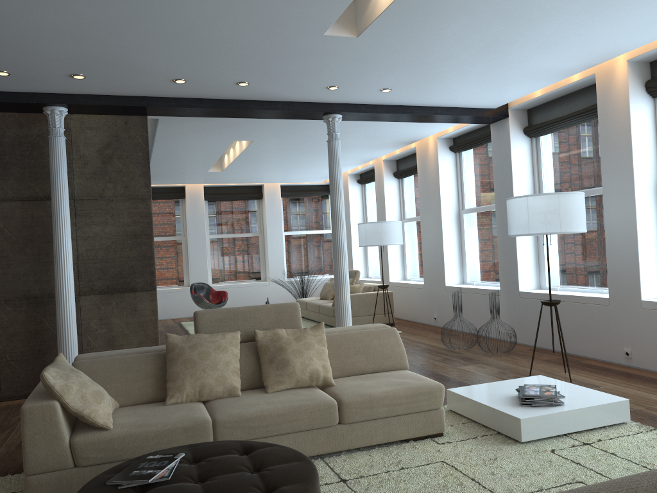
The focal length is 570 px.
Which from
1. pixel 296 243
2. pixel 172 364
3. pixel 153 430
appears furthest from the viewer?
pixel 296 243

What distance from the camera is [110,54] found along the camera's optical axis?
15.1ft

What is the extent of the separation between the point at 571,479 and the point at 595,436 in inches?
30.7

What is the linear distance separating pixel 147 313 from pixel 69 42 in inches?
115

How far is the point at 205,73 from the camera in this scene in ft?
17.0

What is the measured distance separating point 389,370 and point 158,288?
974cm

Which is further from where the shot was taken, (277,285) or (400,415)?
(277,285)

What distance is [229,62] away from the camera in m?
4.93

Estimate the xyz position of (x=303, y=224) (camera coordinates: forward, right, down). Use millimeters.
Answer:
(14217, -633, -553)

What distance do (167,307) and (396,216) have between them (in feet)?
18.3

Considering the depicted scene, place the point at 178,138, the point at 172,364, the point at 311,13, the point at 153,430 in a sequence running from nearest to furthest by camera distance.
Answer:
the point at 153,430 → the point at 172,364 → the point at 311,13 → the point at 178,138

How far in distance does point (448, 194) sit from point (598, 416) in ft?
18.1

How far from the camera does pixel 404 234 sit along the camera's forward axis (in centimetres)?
1087

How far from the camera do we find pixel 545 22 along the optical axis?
4.41 m

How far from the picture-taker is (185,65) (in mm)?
4930

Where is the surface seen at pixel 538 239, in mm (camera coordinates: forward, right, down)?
(7314, 2701, -95)

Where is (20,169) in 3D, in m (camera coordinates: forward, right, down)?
(5.79, -3.13, -0.79)

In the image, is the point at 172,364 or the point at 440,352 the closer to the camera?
the point at 172,364

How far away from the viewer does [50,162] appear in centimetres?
564

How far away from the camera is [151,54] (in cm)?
464

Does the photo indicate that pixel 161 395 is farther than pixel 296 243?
No

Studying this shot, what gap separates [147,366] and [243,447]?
4.04ft

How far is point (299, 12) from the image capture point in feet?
13.1
